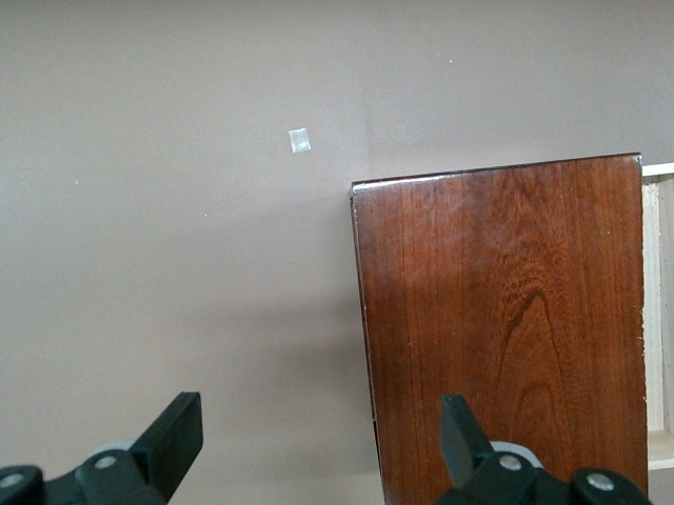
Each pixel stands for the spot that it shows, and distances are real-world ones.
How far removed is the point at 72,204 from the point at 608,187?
649 mm

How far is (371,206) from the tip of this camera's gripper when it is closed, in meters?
0.226

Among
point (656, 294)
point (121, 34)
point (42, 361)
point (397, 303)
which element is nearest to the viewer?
point (397, 303)

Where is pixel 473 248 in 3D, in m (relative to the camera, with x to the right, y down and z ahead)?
(0.119, -0.007, 0.364)

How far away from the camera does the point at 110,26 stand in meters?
0.542

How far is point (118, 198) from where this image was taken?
1.860 feet

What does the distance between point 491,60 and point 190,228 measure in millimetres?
473

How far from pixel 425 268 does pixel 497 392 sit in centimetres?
13.8

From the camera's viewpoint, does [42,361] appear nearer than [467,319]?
No

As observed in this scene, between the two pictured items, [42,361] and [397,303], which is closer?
[397,303]

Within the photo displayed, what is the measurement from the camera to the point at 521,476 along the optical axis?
99 millimetres

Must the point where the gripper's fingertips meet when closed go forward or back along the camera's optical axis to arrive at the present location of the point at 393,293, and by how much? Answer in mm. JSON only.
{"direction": "forward", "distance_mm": 204}

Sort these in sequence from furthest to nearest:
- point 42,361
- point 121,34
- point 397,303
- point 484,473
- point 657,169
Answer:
point 42,361, point 121,34, point 657,169, point 397,303, point 484,473

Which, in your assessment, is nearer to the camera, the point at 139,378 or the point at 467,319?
the point at 467,319

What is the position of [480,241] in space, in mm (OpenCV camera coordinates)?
(125, -14, 363)

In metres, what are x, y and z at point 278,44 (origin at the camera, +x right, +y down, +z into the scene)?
(-0.083, -0.285, 0.545)

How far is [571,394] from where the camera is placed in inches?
15.03

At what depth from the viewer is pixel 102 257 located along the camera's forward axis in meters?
0.576

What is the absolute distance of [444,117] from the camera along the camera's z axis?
1.823 feet

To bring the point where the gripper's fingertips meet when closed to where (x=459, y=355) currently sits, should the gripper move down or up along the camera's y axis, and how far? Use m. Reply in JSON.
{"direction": "down", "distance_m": 0.028}

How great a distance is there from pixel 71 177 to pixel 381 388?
510 millimetres

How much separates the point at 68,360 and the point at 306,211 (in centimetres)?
41.3

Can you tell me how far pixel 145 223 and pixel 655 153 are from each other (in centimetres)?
71.8

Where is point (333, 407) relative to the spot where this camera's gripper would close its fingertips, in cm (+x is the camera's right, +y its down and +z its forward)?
(0.0, 16.0, 43.7)

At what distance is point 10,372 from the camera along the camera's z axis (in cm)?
59.5

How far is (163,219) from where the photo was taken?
57.1 centimetres

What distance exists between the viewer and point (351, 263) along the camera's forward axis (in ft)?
1.893
